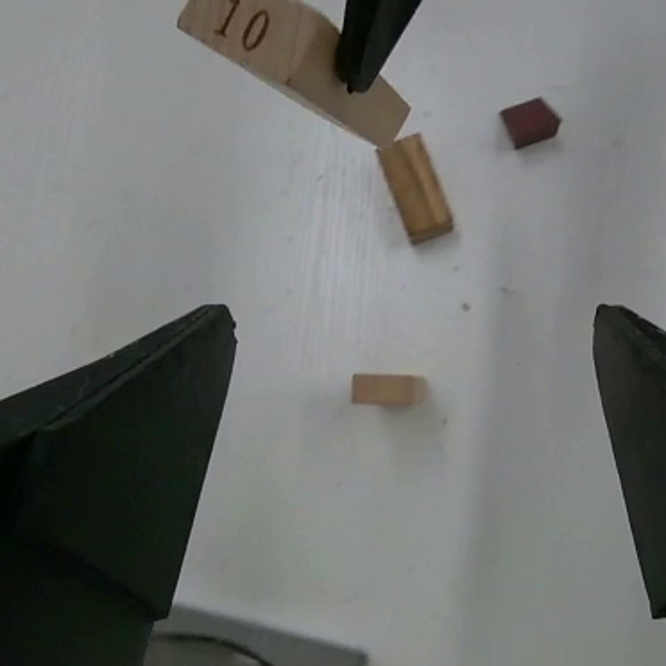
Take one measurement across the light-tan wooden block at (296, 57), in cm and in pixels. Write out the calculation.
True size ≈ 1.5 cm
Edges: (278, 88), (323, 15)
Size in pixels = √((323 - 278)² + (88 - 15)²) = 86 px
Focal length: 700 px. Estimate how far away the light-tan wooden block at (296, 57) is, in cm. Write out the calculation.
Distance = focal length × true size / size in pixels = 700 × 1.5 / 86 = 12.2 cm
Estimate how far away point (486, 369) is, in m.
0.43
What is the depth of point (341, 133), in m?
0.46
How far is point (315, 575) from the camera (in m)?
0.41
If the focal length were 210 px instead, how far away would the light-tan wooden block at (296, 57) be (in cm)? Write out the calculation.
Distance = focal length × true size / size in pixels = 210 × 1.5 / 86 = 3.7 cm
